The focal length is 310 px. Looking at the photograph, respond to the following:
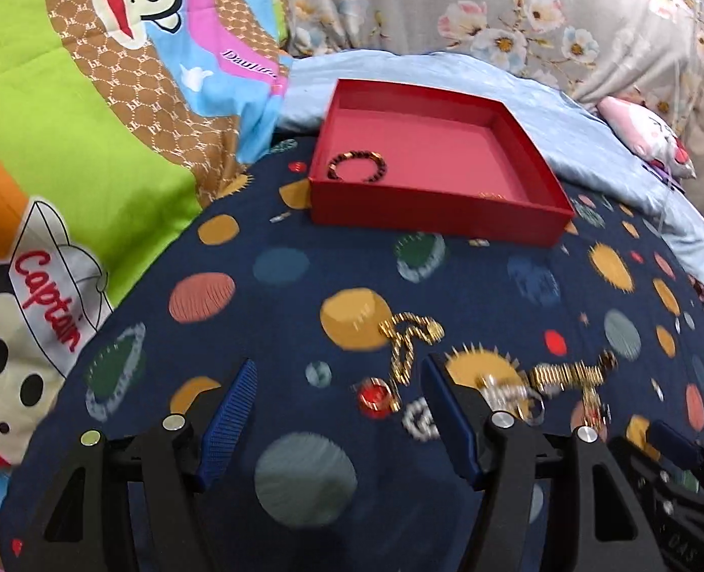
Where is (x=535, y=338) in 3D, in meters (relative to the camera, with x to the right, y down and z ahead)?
(0.130, 0.038, 0.190)

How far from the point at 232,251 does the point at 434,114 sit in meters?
0.342

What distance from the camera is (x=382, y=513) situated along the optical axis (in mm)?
116

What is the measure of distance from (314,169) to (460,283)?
0.144m

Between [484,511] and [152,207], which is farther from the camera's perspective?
[152,207]

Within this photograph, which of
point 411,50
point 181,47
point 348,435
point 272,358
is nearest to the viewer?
point 348,435

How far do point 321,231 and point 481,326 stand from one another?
0.146 metres

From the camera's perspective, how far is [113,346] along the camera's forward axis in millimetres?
159

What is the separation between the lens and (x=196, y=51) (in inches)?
13.61

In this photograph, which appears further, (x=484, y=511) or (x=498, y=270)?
(x=498, y=270)

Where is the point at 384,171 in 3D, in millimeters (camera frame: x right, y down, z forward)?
(34, -118, 306)

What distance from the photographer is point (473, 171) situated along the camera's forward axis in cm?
32.3

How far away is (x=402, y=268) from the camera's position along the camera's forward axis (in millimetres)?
228

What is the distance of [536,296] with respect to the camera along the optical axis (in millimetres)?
217

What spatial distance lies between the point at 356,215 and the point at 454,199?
0.264 ft

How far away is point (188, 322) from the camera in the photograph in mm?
181

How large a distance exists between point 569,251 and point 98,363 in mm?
413

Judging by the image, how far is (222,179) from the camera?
0.312 meters

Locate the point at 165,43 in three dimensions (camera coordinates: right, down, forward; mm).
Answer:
(-252, -333, 270)

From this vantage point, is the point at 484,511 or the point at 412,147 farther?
the point at 412,147

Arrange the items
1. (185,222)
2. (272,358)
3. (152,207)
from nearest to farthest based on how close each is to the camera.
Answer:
(272,358) < (152,207) < (185,222)

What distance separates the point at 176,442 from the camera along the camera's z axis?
2.49 inches

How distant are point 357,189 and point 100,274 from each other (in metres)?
0.207
